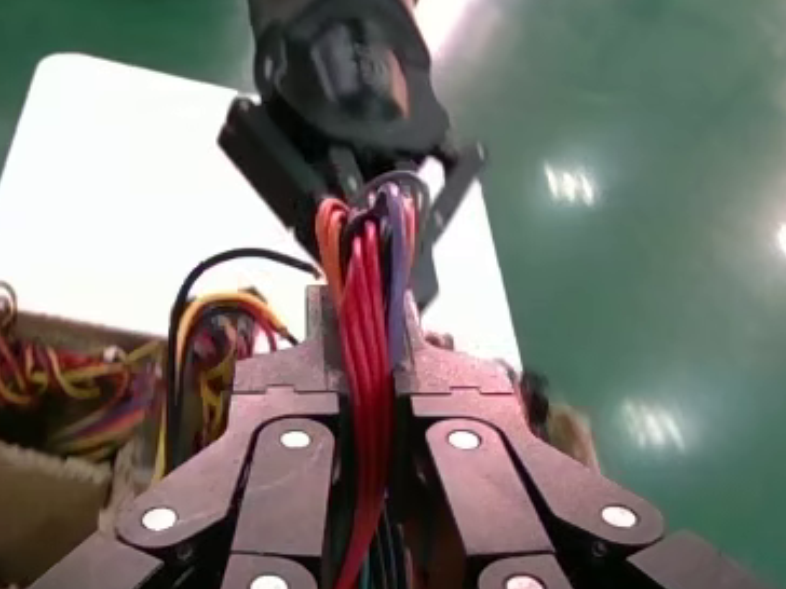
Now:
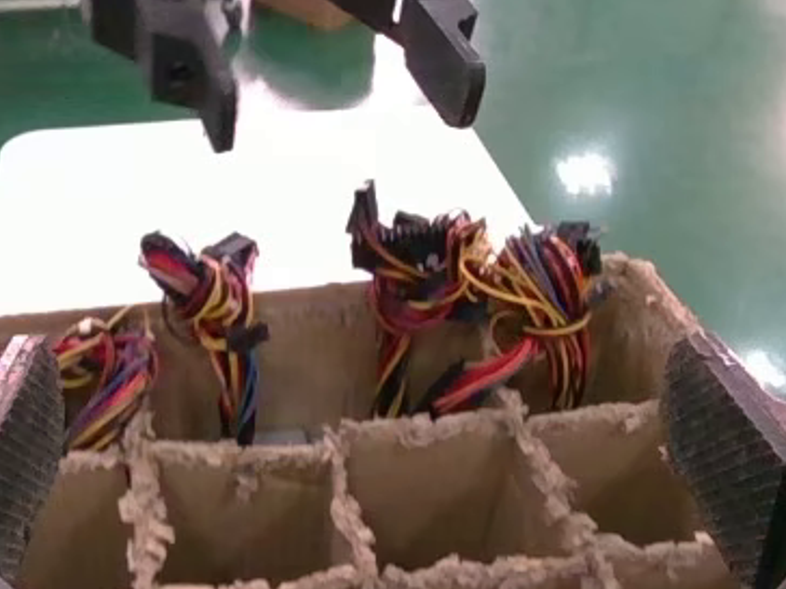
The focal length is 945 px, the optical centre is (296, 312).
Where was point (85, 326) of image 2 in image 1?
[109, 354]
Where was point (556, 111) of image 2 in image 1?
[554, 137]
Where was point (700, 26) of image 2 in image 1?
[717, 98]
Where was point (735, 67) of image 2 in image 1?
[734, 149]
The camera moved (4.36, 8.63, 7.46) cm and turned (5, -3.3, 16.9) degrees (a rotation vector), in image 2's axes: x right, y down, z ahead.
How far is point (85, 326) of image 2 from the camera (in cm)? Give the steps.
Same point in image 1: (109, 354)
Lens distortion: small
With the camera's turn undone = (109, 354) rotated by (-5, 3.3, -16.9) degrees = (195, 480)
Shift in y = 480 − 326 = 154 px
Pixels from centre = 480 − 312 = 168 px
Depth = (focal length × move down − pixels from centre × move ahead) / shift = (945 × 8.63 − 168 × 7.46) / 154 = (8155.35 − 1253.28) / 154 = 6902.07 / 154 = 44.8 cm
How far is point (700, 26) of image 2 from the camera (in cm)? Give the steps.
Same point in image 1: (717, 98)
Lens distortion: small
With the camera's turn undone = (717, 98) rotated by (-5, 3.3, -16.9) degrees = (704, 57)
Shift in y = 57 − 26 = 31 px
Pixels from centre = 57 − 312 = -255 px
Depth = (focal length × move down − pixels from centre × move ahead) / shift = (945 × 8.63 − (-255) × 7.46) / 31 = (8155.35 − (-1902.3)) / 31 = 10057.65 / 31 = 324.4 cm
